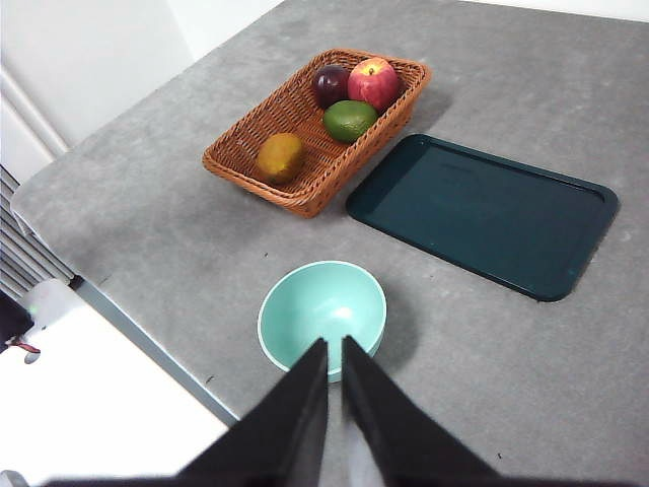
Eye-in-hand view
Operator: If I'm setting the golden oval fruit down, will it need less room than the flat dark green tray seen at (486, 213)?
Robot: yes
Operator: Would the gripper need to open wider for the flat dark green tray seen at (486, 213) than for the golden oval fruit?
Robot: yes
